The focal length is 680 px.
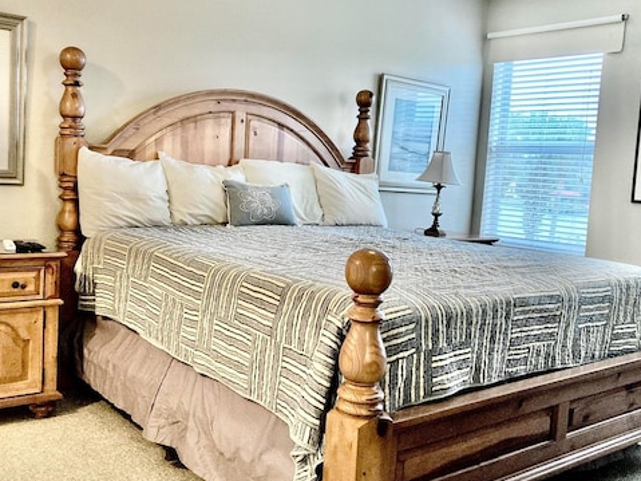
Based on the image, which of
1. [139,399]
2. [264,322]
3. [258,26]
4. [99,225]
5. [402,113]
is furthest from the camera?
[402,113]

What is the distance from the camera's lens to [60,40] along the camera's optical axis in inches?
132

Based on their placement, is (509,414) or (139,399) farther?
(139,399)

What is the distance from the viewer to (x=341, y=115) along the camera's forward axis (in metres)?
4.62

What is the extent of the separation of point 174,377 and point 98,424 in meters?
0.61

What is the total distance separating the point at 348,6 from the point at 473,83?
140 cm

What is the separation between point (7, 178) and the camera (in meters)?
3.24

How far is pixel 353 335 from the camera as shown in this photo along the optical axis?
5.52ft

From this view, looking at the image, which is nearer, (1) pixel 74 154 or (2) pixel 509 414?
(2) pixel 509 414

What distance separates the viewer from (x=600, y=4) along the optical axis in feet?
15.7

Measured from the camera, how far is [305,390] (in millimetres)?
1809

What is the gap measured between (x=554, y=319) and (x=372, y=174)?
90.8 inches

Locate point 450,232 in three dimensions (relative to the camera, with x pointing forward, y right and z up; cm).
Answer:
(506, 95, 6)

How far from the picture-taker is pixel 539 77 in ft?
17.0

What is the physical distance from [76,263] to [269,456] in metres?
1.72

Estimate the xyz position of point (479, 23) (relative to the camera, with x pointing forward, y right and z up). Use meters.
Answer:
(5.41, 1.24, 1.69)

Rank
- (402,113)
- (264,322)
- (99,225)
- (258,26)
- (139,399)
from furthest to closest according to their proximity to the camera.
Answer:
(402,113) → (258,26) → (99,225) → (139,399) → (264,322)

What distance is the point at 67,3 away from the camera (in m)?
3.35

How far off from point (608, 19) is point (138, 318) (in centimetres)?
378

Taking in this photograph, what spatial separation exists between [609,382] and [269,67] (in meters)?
2.69

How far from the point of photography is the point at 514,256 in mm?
2985

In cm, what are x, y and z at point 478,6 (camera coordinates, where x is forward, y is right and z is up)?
(538, 122, 182)

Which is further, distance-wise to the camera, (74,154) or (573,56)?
(573,56)
